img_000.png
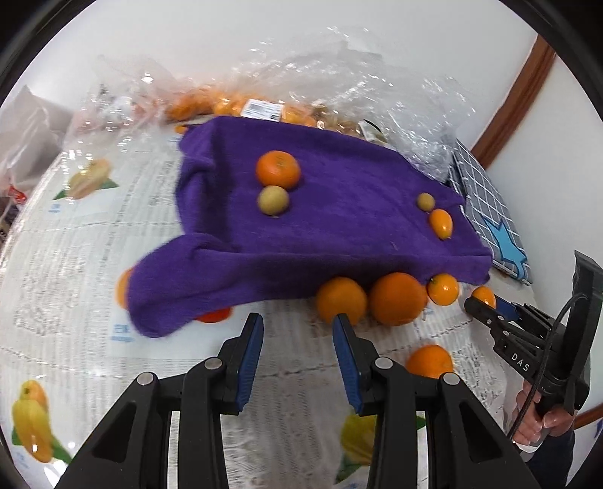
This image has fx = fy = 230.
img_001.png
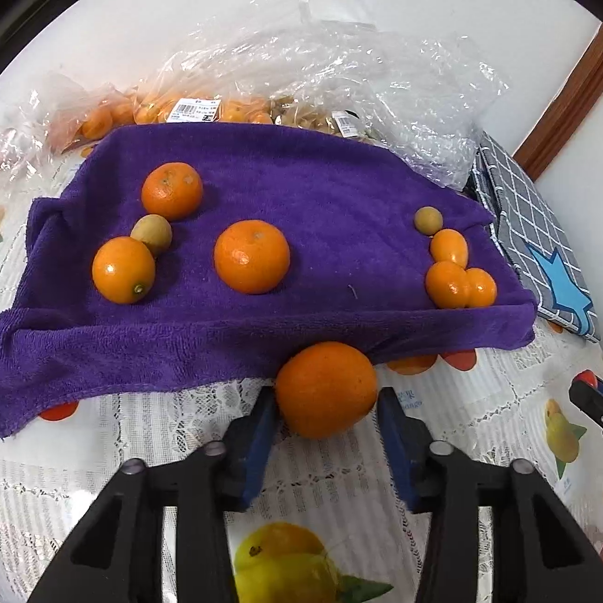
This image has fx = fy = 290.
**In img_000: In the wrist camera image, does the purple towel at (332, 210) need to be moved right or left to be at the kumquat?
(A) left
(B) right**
B

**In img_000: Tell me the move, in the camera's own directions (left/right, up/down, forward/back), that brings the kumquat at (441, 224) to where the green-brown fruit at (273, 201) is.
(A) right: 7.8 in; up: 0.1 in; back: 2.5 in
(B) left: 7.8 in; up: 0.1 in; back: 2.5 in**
B

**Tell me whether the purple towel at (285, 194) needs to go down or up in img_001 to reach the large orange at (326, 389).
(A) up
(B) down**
B

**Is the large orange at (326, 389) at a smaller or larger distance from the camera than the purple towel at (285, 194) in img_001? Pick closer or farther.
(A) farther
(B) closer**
B

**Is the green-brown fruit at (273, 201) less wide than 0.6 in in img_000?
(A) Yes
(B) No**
B

